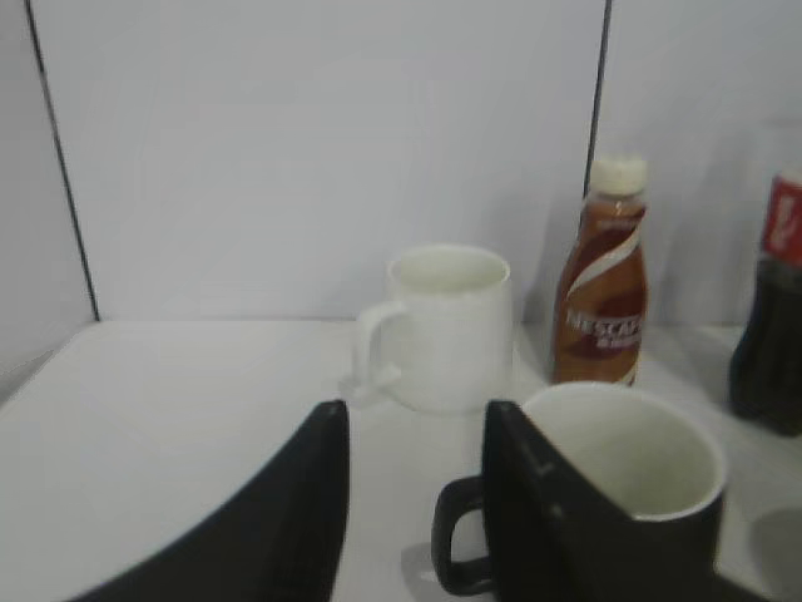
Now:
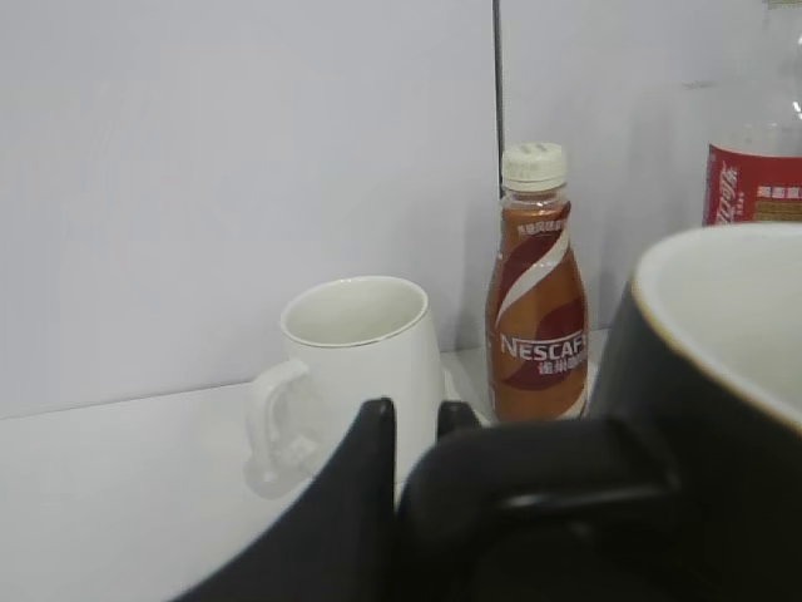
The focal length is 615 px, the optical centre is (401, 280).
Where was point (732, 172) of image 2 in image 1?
[789, 199]
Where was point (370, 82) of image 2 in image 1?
[488, 82]
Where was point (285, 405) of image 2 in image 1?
[382, 337]
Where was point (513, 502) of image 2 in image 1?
on the gripper
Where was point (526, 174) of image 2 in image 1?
[611, 178]
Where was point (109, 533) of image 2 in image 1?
[234, 412]
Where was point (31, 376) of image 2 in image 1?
[175, 287]
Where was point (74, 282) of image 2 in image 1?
[222, 216]
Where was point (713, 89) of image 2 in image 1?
[794, 125]
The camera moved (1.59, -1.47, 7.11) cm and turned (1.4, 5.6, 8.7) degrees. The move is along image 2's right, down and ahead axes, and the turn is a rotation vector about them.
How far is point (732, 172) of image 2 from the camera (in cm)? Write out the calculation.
Same point in image 1: (789, 199)
Lens distortion: small
With the camera's turn undone = (789, 199) rotated by (-1.4, -5.6, -8.7) degrees = (694, 168)
Shift in x = 694 - 732 = -38 px
Pixels from centre = 694 - 401 = 293 px
Depth = (focal length · move right - pixels from centre · move ahead) / shift = (615 · 1.59 - 293 · 7.11) / (-38) = (977.85 - 2083.23) / (-38) = -1105.38 / (-38) = 29.1 cm
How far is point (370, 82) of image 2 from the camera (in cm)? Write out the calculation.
Same point in image 1: (488, 82)
Lens distortion: small
With the camera's turn undone = (488, 82) rotated by (-1.4, -5.6, -8.7) degrees = (398, 93)
Shift in x = 398 - 370 = 28 px
Pixels from centre = 398 - 401 = -3 px
Depth = (focal length · move right - pixels from centre · move ahead) / shift = (615 · 1.59 - (-3) · 7.11) / 28 = (977.85 - (-21.33)) / 28 = 999.18 / 28 = 35.7 cm
